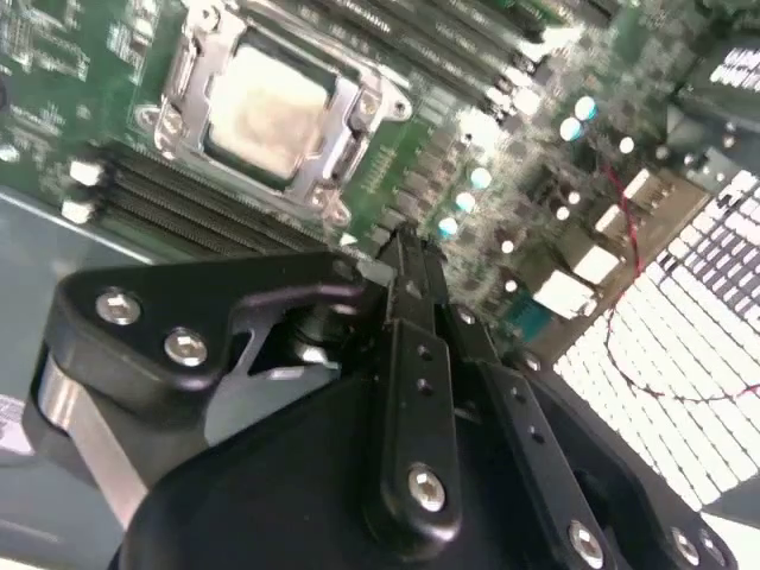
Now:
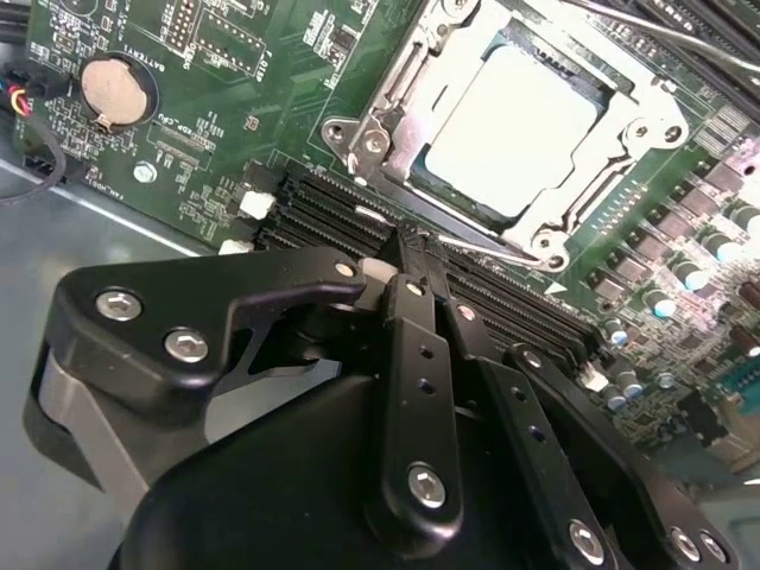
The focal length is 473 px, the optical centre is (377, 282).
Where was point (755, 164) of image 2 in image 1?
[471, 131]
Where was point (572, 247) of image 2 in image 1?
[349, 204]
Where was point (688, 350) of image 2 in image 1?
[471, 292]
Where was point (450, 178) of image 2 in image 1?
[233, 150]
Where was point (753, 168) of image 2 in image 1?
[470, 134]
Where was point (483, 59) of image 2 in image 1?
[234, 56]
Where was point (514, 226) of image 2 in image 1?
[292, 186]
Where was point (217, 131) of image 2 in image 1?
[58, 119]
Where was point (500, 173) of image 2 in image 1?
[268, 144]
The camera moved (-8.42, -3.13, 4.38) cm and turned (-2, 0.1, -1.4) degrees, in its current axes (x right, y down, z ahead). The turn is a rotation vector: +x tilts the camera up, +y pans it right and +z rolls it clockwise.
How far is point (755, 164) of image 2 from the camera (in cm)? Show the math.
Match in image 1: (471, 131)
Lens distortion: small
With the camera's turn undone = (471, 131) rotated by (2, -0.1, 1.4) degrees = (475, 115)
Shift in x = 475 − 755 = -280 px
Pixels from centre = 475 − 377 = 98 px
Depth = (focal length × move right − pixels from centre × move ahead) / shift = (473 × (-8.42) − 98 × 4.38) / (-280) = (-3982.66 − 429.24) / (-280) = -4411.9 / (-280) = 15.8 cm
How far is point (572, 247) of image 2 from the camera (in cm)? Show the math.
Match in image 1: (349, 204)
Lens distortion: small
With the camera's turn undone = (349, 204) rotated by (2, -0.1, 1.4) degrees = (350, 186)
Shift in x = 350 − 572 = -222 px
Pixels from centre = 350 − 377 = -27 px
Depth = (focal length × move right − pixels from centre × move ahead) / shift = (473 × (-8.42) − (-27) × 4.38) / (-222) = (-3982.66 − (-118.26)) / (-222) = -3864.4 / (-222) = 17.4 cm
